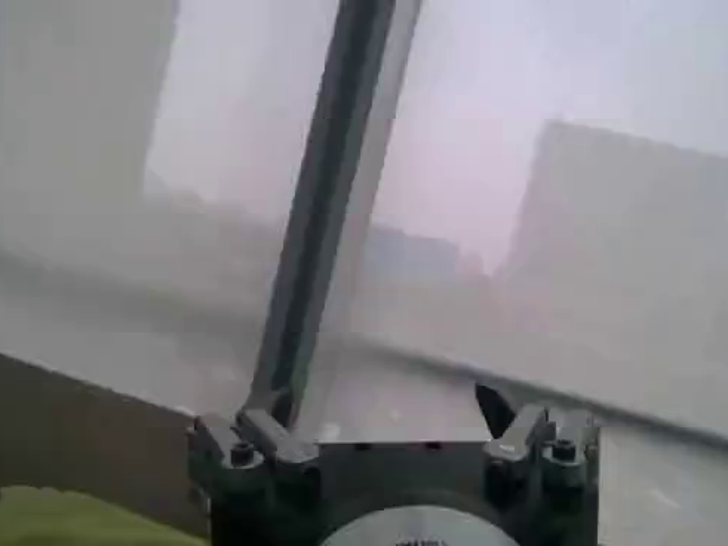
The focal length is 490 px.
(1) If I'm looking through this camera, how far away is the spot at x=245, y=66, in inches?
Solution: 36.1
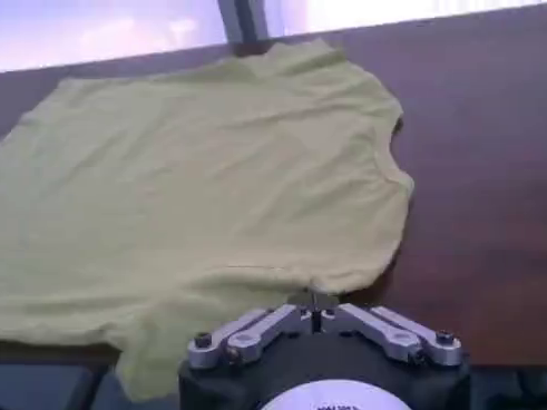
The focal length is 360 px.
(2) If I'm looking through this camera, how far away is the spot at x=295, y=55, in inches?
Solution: 23.0
